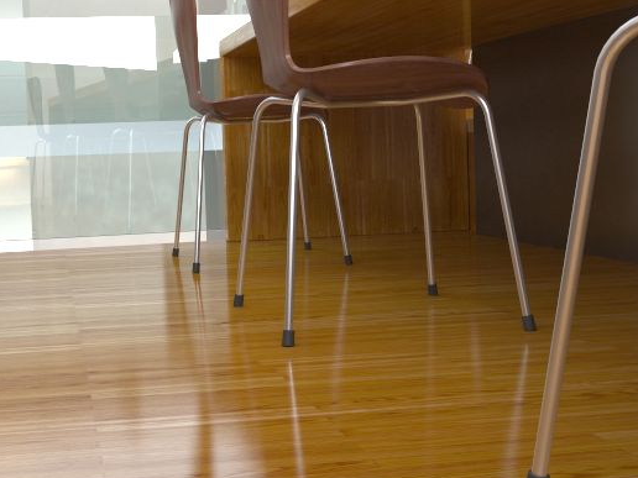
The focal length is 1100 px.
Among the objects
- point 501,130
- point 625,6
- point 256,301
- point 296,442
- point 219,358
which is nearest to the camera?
point 296,442

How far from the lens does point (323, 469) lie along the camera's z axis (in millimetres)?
962

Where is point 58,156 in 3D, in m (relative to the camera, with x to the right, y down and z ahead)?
(-0.76, -0.24, 3.16)

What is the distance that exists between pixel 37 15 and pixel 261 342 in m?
1.88

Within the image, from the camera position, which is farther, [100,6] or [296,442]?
[100,6]

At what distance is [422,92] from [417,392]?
2.15 feet

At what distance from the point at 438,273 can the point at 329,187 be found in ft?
3.40

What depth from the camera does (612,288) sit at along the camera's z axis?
207 centimetres

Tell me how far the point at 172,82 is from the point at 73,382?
6.65ft

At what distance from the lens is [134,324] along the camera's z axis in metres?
1.78

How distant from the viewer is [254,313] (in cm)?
187

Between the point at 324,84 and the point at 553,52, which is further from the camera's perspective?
the point at 553,52

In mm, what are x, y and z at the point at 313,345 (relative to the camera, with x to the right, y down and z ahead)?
(-9, 149, 1557)

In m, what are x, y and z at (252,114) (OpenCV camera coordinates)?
(-0.16, -0.30, 2.60)

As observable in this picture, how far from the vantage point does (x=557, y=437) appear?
1059 mm

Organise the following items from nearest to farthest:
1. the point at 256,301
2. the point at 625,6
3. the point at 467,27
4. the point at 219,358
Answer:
the point at 219,358 < the point at 256,301 < the point at 625,6 < the point at 467,27

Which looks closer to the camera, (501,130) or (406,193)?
(501,130)

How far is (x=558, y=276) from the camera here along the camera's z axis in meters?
2.27

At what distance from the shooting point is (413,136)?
3.40 m

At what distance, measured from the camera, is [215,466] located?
0.98 metres

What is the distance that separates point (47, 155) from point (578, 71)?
1497 mm

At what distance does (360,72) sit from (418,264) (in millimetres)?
1016

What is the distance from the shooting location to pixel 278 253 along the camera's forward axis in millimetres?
2885
